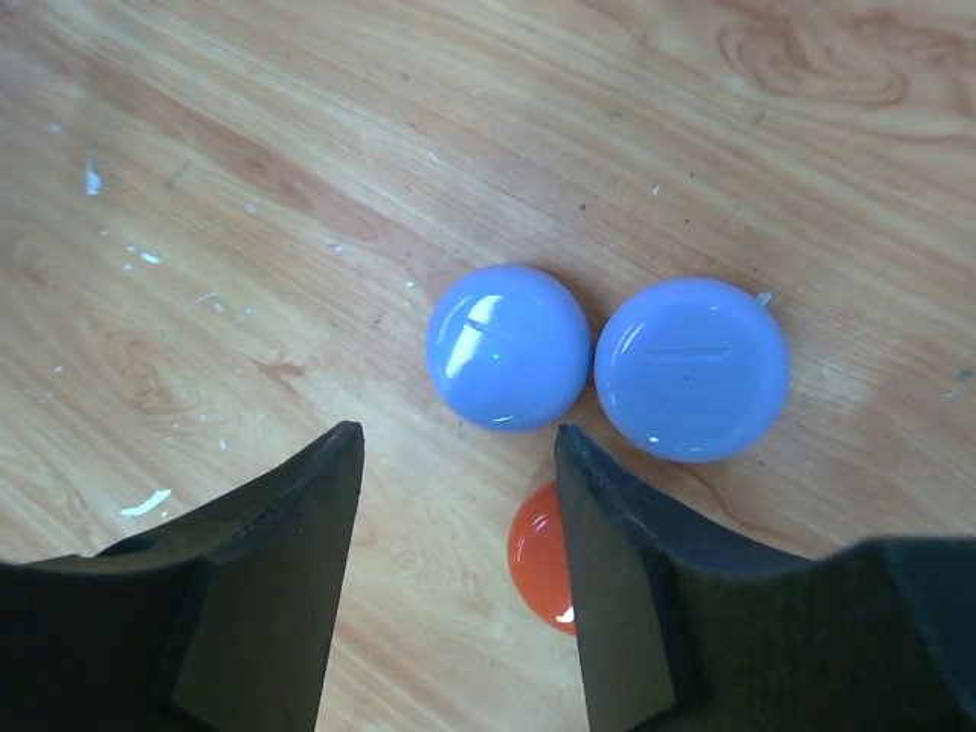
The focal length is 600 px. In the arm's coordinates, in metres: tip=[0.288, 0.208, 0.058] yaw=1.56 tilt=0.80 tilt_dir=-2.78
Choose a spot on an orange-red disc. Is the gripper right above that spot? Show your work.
Orange-red disc: pixel (537, 545)
Spot straight below the gripper: (490, 419)
Gap right in the image ~ 0.013 m
Gap up in the image ~ -0.037 m
Image right, in the arm's axes = (cos(yaw), sin(yaw)) = (cos(1.56), sin(1.56)) = (0.011, 1.000)
Image up, in the arm's axes = (-sin(yaw), cos(yaw)) = (-1.000, 0.011)
Move = gap right * image right + gap up * image up = 0.013 * (0.011, 1.000) + (-0.037) * (-1.000, 0.011) = (0.037, 0.013) m
Target = tip + move = (0.288, 0.208) + (0.037, 0.013) = (0.325, 0.221) m
Distance to move = sqrt(0.037**2 + 0.013**2) = 0.039 m
Lined up (within 0.02 m)? 0.039 >= 0.02, so no
